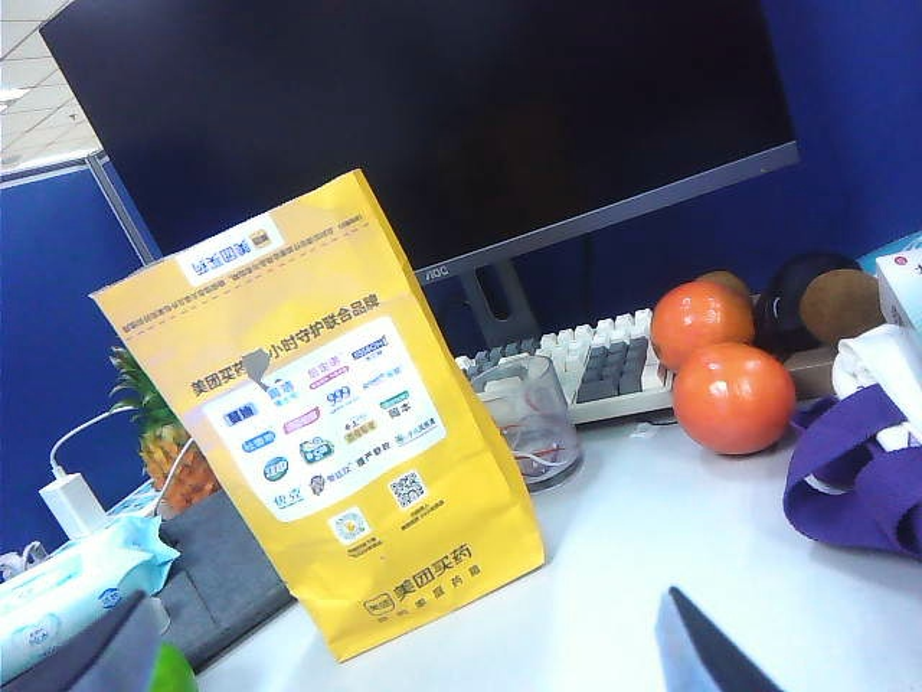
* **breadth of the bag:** 15 centimetres
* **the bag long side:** 27 centimetres
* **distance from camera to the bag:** 38 centimetres
